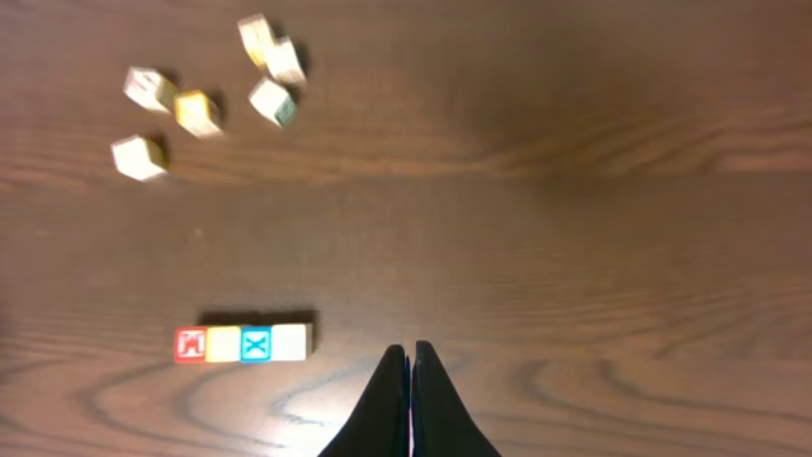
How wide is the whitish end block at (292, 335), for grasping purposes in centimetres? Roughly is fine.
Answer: 4 cm
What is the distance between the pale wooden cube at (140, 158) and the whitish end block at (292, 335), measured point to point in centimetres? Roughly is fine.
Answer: 24 cm
